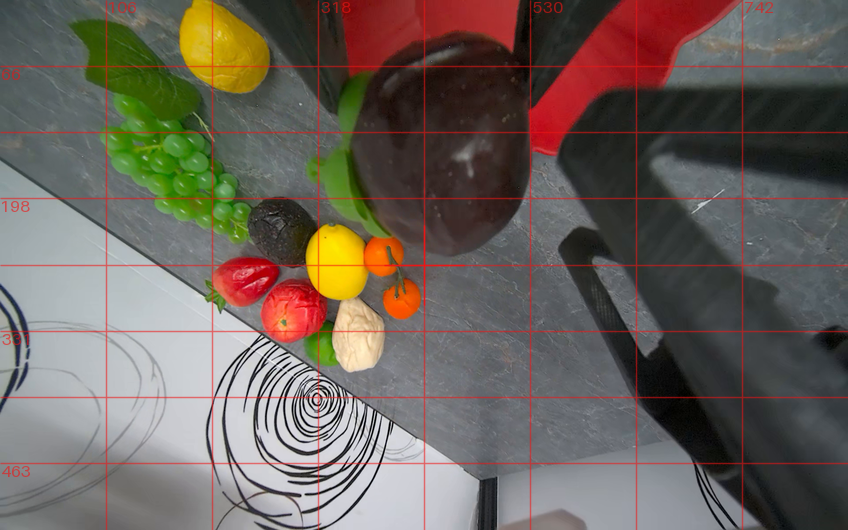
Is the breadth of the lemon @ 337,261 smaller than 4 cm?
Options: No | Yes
No
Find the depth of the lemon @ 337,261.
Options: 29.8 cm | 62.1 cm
29.8 cm
